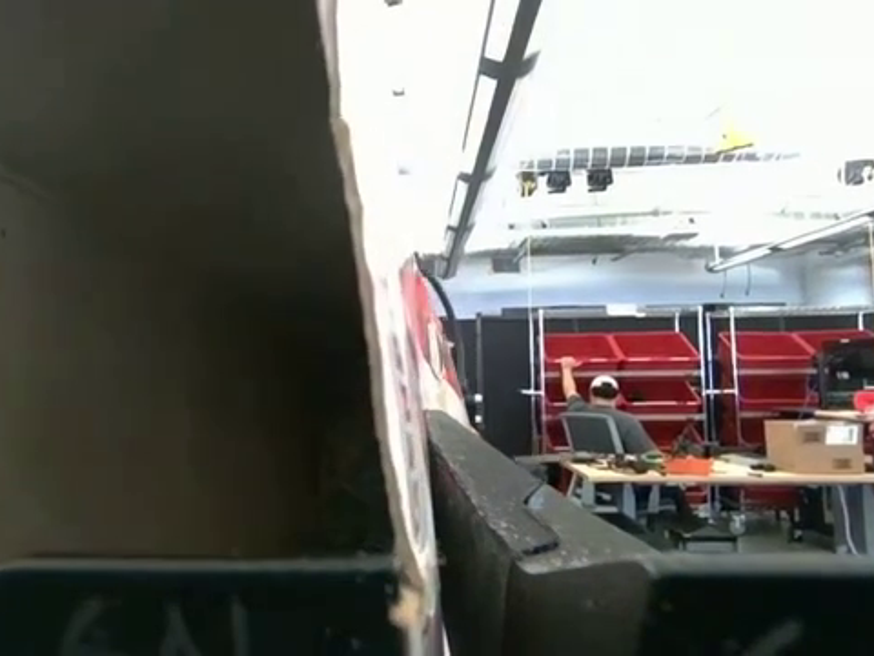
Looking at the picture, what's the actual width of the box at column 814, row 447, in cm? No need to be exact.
24 cm.

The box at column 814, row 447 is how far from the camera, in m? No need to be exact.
2.69 m.

